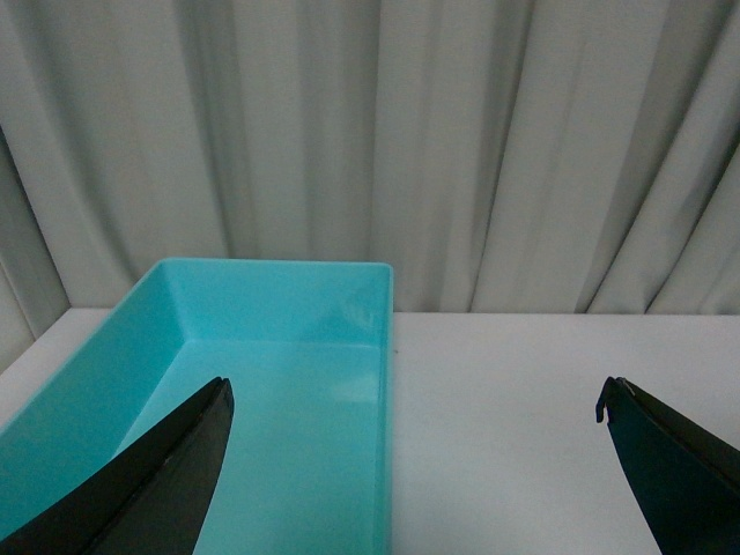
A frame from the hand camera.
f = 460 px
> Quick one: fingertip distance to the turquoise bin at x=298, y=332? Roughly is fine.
The gap is 42 cm.
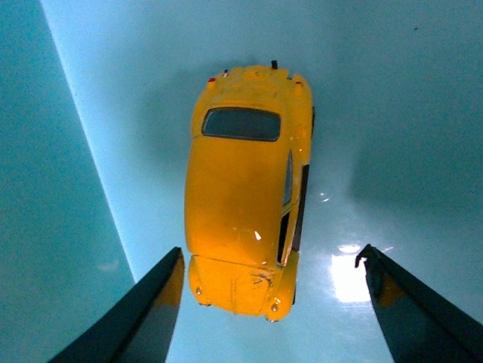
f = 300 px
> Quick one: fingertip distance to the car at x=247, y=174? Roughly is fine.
The gap is 3 cm.
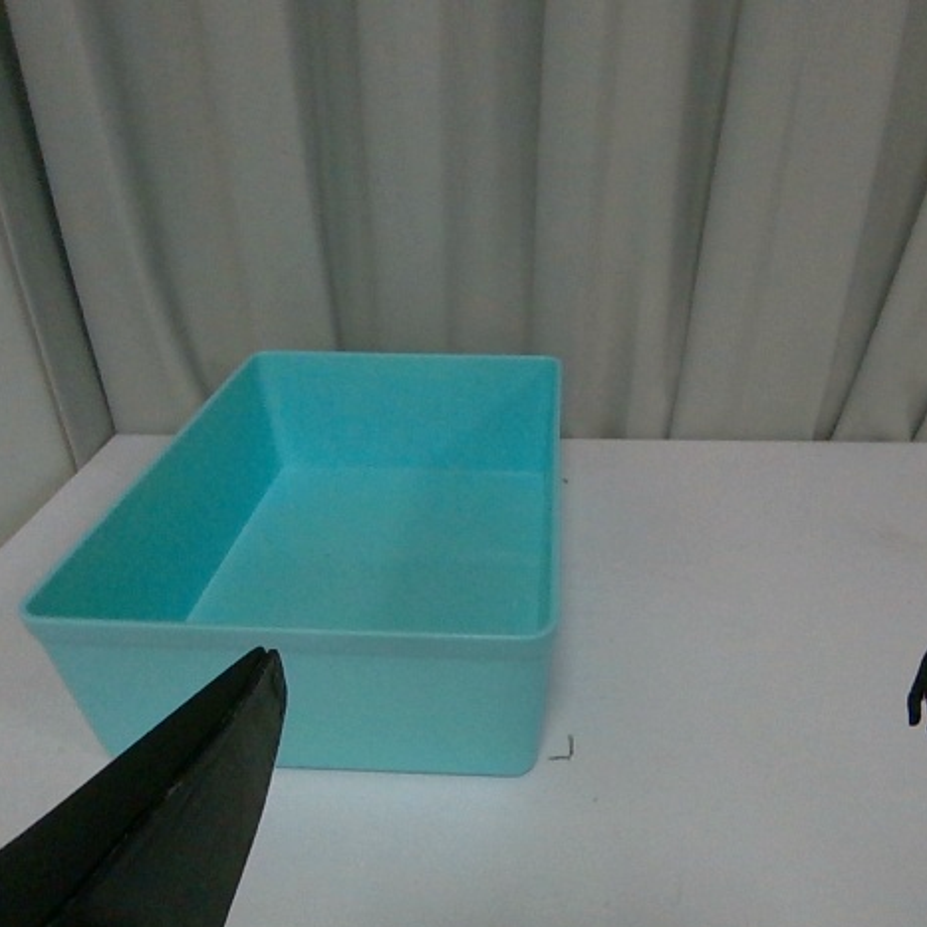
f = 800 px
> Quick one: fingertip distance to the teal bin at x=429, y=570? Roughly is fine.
The gap is 44 cm.
